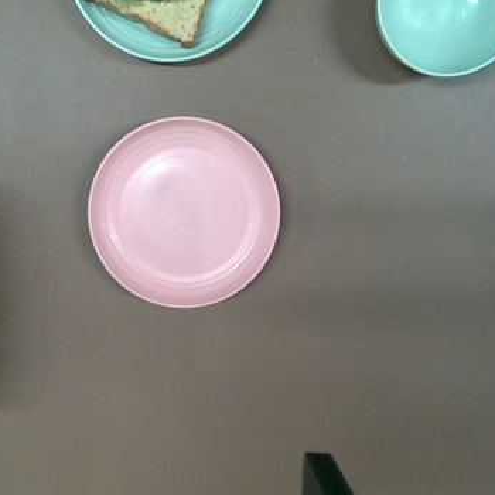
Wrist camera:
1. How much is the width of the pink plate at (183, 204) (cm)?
19.9 cm.
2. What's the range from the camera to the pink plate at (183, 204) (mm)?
583 mm.
